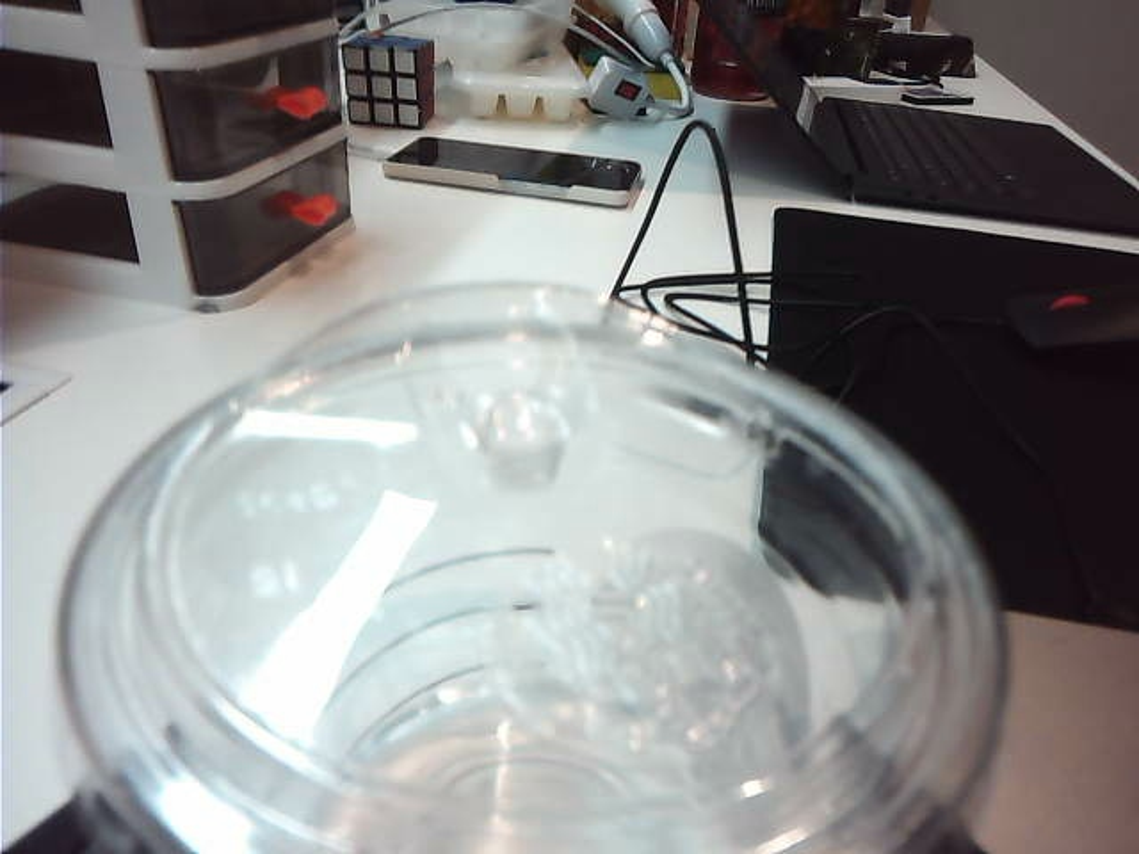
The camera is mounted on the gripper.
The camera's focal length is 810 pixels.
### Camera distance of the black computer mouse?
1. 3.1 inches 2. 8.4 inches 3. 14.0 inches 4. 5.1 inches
3

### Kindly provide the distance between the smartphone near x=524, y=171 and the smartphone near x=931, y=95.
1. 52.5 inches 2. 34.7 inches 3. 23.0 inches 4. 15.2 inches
3

